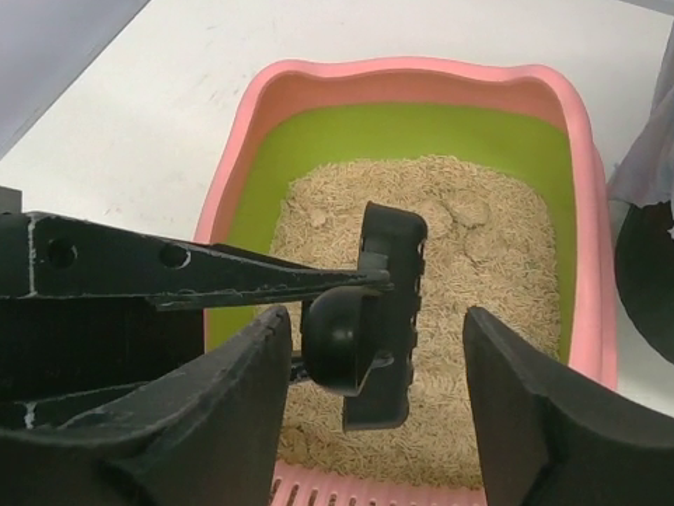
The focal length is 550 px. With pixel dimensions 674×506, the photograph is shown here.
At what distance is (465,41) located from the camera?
21.74 inches

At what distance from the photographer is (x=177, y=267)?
16.8cm

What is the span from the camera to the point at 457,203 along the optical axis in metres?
0.448

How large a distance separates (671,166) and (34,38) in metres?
0.696

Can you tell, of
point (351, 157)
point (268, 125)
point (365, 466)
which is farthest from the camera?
point (351, 157)

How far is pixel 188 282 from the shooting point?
16.9 centimetres

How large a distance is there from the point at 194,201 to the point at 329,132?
0.510 ft

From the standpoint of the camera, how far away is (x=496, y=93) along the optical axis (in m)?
0.369

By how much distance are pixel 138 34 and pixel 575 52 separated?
0.488 meters

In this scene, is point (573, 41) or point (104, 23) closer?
point (573, 41)

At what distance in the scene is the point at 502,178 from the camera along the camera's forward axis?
46.1 cm

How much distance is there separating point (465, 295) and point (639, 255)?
0.420 feet

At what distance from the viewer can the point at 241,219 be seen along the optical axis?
1.406 feet

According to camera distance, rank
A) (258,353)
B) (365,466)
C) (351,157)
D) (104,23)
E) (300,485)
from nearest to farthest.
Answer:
(258,353) < (300,485) < (365,466) < (351,157) < (104,23)

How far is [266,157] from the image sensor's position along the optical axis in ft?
1.492

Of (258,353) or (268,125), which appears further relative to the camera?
(268,125)

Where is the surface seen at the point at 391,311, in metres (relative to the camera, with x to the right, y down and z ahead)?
(0.022, 0.024, 0.218)

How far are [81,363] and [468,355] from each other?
0.358ft

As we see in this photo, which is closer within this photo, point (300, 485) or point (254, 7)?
point (300, 485)

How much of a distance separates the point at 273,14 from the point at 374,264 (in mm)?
493

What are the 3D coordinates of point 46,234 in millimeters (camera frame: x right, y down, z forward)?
(-72, -5, 142)

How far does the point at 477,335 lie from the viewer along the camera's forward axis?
123 mm

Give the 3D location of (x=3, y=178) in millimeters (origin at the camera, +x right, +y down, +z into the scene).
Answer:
(-349, -78, 599)
